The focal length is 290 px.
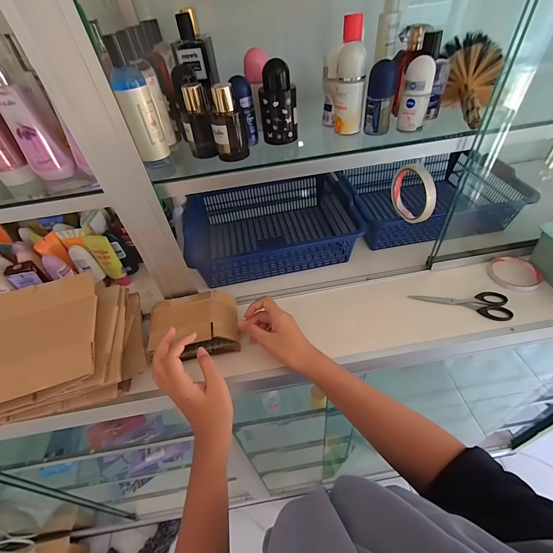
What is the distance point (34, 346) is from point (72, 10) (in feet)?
1.182

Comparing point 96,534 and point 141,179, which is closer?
point 141,179

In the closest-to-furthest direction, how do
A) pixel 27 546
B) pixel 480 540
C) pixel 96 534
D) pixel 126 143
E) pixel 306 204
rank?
pixel 480 540 < pixel 126 143 < pixel 306 204 < pixel 27 546 < pixel 96 534

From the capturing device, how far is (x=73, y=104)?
30.3 cm

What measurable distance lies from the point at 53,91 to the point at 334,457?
1408 millimetres

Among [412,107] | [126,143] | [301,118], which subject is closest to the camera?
[126,143]

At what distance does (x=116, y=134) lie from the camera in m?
0.323

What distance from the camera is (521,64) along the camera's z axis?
162.9cm

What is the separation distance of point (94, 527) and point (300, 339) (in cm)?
132.0

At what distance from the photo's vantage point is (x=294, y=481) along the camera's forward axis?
1.064 metres

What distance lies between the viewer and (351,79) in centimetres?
40.1

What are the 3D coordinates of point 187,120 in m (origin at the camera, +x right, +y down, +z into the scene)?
(-0.123, -0.215, 0.406)

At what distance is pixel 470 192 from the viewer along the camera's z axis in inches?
27.42

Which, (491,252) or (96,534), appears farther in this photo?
(96,534)

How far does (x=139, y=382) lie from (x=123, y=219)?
254mm

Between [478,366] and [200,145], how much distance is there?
1380mm

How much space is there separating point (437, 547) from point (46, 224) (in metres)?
0.760

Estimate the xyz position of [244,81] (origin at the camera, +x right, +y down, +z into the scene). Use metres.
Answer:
(-0.044, -0.267, 0.403)

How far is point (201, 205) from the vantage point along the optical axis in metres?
0.711

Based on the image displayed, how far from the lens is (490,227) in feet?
2.069

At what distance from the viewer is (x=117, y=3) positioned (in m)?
0.483

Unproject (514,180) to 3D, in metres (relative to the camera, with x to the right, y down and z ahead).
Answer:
(0.494, -0.198, 0.610)

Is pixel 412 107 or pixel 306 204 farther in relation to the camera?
pixel 306 204
